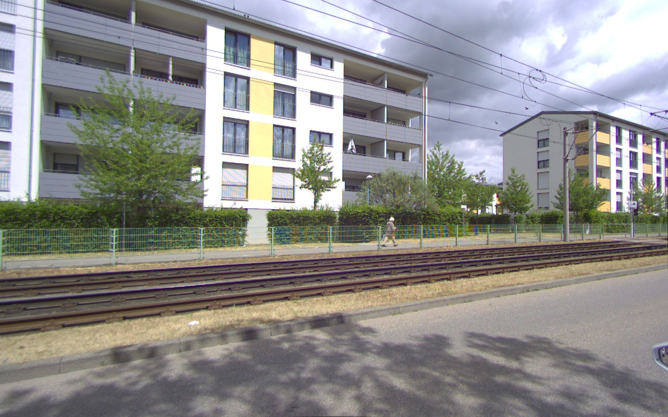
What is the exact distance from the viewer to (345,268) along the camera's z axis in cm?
1052

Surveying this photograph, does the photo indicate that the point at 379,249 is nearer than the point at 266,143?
Yes

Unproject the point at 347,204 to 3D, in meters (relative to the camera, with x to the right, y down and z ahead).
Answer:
(0.73, -0.42, 23.67)

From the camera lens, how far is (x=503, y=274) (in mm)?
8762

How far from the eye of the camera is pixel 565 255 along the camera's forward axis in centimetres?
1409

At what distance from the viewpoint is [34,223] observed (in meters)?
13.5

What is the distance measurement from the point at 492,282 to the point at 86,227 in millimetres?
15521

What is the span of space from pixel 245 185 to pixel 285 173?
2931mm

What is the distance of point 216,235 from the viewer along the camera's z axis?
16949mm

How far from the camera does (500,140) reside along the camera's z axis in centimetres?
5183

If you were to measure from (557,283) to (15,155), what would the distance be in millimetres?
22456

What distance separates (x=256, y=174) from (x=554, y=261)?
17.0 metres

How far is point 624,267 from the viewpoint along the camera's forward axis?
9.06m

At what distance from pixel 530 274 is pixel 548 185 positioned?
1748 inches

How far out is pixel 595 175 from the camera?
138 ft

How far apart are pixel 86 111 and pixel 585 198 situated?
39826 millimetres

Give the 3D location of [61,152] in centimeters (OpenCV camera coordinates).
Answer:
(-1531, -316, 1909)

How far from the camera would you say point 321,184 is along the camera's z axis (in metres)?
20.9

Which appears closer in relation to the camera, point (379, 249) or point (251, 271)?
point (251, 271)

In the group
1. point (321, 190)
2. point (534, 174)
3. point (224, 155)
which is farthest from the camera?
point (534, 174)

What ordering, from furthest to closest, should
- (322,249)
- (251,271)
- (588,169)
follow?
1. (588,169)
2. (322,249)
3. (251,271)

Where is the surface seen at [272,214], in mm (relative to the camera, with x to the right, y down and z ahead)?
(-3444, 193, 18439)

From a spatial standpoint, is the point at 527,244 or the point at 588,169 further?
the point at 588,169
